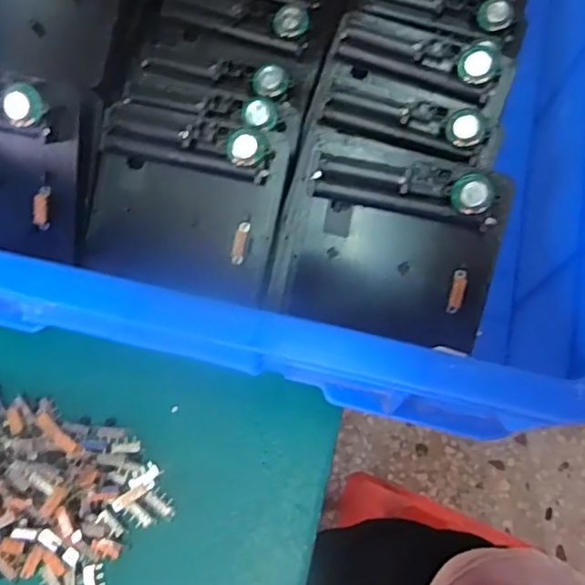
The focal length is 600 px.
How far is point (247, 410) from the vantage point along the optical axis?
35.9 centimetres

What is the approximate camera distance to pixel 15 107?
308 mm

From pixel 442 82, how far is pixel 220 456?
0.257 m

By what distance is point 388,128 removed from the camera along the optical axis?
35.2 centimetres

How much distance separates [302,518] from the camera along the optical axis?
13.19 inches

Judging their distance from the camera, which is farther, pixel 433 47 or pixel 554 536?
pixel 554 536

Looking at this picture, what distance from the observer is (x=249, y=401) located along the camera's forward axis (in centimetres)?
36.1

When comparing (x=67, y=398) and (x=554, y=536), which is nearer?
(x=67, y=398)

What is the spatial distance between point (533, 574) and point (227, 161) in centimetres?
35.7

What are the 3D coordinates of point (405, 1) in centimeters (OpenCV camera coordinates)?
(7.3, -18.6, 38.4)

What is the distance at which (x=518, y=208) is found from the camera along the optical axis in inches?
15.52

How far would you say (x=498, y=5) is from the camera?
14.60 inches

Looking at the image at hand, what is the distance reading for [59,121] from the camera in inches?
12.69

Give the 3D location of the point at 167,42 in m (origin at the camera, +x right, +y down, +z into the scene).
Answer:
(-0.083, -0.165, 0.395)

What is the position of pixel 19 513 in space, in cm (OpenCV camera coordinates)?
(-14.8, 12.0, 32.7)

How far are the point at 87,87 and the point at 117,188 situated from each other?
58mm

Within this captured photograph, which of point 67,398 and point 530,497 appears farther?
point 530,497

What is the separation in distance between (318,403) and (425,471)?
0.799 meters

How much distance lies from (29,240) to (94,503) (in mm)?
154

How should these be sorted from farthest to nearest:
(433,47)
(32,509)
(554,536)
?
(554,536) > (433,47) > (32,509)

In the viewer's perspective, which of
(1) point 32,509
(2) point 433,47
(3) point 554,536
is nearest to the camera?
(1) point 32,509

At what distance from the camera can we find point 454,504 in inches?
41.42

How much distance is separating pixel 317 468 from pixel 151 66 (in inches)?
10.60
